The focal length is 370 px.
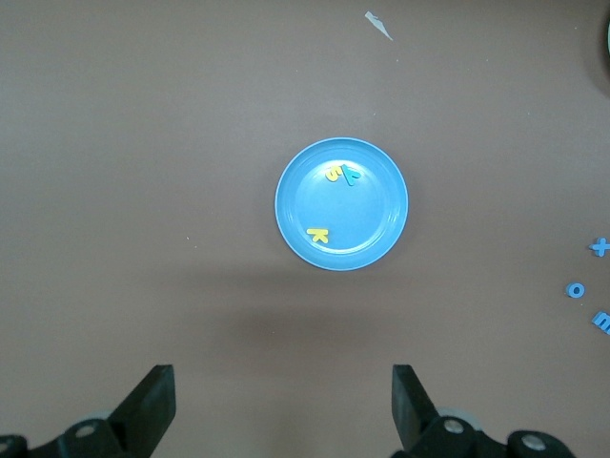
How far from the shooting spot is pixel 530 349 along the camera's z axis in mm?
606

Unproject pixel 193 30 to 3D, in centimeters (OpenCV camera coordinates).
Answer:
(-16.7, -29.7, 53.6)

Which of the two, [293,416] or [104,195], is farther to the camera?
[293,416]

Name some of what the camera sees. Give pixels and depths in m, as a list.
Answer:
- blue plate (376,186): 0.562 m

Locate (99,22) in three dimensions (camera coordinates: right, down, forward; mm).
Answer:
(-303, -306, 532)

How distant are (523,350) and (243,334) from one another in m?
0.462

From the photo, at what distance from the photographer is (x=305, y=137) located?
1.830ft

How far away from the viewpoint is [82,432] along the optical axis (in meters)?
0.101

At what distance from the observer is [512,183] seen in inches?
22.51

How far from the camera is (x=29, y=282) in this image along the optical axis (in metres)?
0.577

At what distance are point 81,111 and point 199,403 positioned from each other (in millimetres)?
493

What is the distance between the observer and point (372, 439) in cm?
62.1

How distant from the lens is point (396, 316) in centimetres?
59.5

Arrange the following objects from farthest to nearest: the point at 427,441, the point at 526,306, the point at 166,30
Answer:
the point at 526,306 > the point at 166,30 > the point at 427,441

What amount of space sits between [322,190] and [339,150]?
2.54 inches

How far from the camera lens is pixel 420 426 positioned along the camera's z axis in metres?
0.114

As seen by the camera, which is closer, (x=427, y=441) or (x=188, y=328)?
(x=427, y=441)

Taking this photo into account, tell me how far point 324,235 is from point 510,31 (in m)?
0.410
